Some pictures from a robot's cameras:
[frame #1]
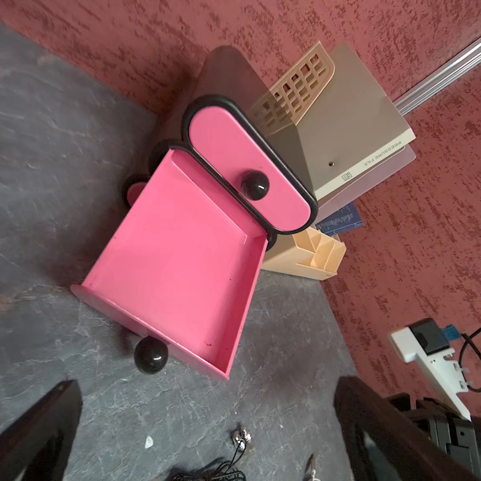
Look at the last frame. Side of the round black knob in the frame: left.
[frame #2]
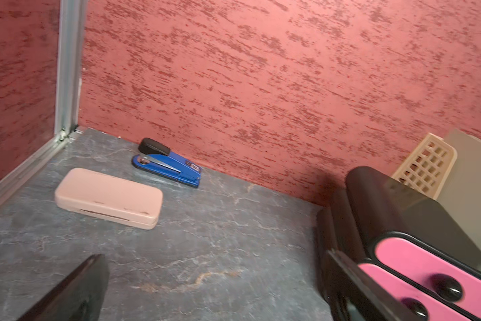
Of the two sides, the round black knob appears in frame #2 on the right.
